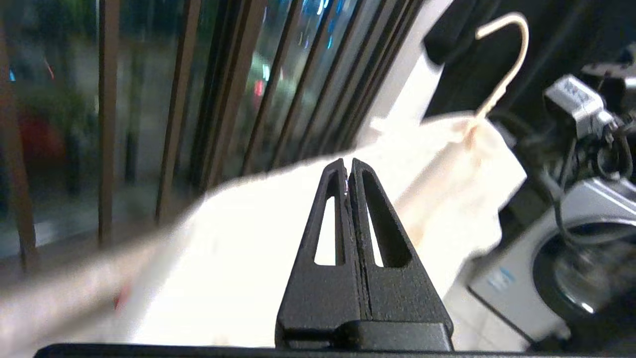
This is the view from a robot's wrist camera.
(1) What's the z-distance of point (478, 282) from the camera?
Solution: Its depth is about 1.667 meters.
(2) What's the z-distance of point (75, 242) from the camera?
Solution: Its depth is about 0.697 meters.
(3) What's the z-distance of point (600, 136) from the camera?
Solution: Its depth is about 0.344 meters.
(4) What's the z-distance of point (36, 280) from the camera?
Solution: Its depth is about 0.656 meters.
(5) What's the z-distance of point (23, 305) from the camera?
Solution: Its depth is about 0.640 meters.
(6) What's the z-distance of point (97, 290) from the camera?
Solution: Its depth is about 0.711 meters.
